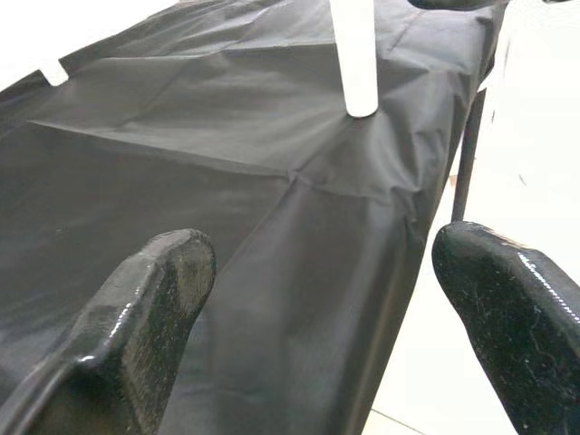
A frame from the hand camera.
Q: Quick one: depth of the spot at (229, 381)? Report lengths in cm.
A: 16.7 cm.
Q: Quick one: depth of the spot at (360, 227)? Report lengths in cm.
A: 22.3 cm.
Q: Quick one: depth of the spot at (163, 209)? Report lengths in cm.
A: 26.1 cm.
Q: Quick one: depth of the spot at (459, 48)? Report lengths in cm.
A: 35.3 cm.
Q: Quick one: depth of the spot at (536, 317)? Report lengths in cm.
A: 6.2 cm.
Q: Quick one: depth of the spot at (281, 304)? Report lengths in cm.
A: 19.0 cm.
